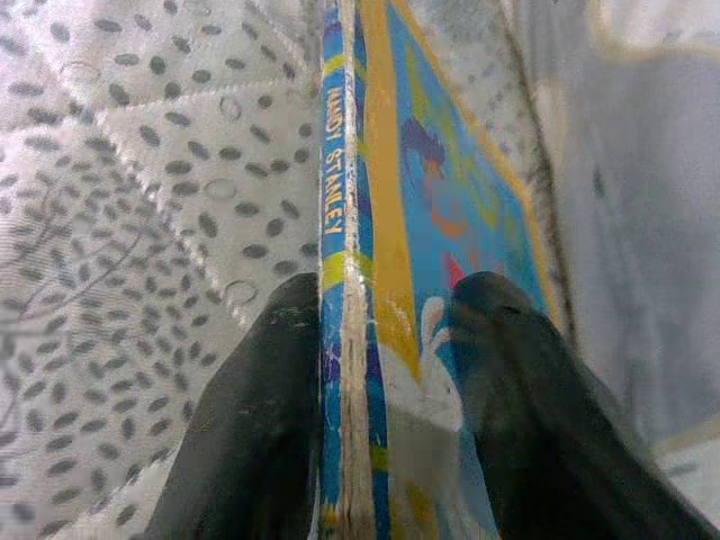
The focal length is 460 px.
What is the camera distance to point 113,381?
4.18 inches

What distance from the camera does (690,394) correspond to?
6.77 inches

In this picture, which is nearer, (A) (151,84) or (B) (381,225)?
(B) (381,225)

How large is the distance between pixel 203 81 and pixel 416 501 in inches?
5.60

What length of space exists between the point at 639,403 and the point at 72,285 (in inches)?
8.55

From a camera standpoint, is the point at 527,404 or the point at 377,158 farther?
the point at 377,158

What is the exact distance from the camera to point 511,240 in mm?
212

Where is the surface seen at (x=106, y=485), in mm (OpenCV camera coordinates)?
(-55, 47, 98)

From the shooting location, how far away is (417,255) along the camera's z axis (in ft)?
0.333

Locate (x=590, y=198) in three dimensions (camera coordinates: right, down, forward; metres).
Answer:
(0.122, -0.038, 0.242)

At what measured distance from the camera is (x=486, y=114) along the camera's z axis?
24.3cm

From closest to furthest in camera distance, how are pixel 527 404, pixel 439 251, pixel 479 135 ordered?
pixel 527 404, pixel 439 251, pixel 479 135

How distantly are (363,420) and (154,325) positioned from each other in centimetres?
7.4

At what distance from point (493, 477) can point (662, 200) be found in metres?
0.178

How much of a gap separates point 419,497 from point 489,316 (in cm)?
3.1

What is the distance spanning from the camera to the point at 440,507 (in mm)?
75

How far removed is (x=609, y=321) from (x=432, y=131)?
12.9 cm

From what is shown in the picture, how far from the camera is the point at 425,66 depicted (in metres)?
0.180

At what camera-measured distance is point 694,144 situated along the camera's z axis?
0.603 feet

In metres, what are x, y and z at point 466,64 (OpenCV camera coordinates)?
(0.057, -0.113, 0.250)

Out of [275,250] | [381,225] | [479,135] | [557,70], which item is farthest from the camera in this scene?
[557,70]

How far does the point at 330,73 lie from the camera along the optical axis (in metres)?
0.103

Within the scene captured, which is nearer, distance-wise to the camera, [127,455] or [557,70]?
[127,455]
